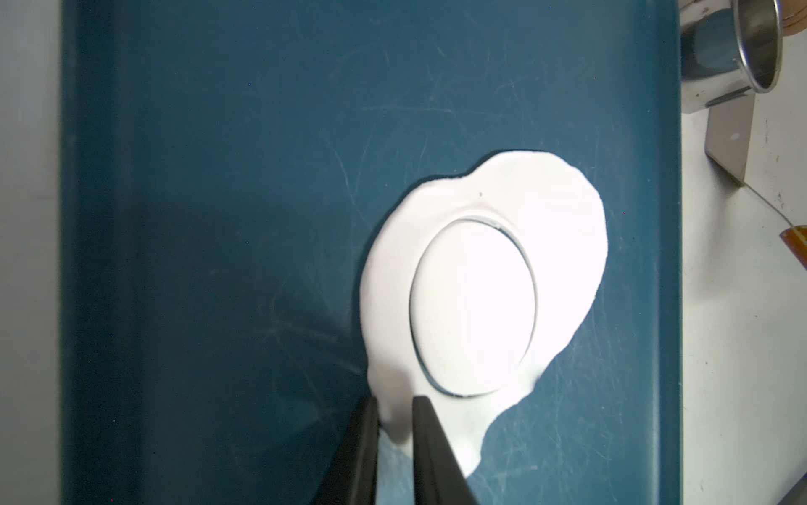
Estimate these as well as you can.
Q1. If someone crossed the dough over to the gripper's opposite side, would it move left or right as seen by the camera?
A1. left

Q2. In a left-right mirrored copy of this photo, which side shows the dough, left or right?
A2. left

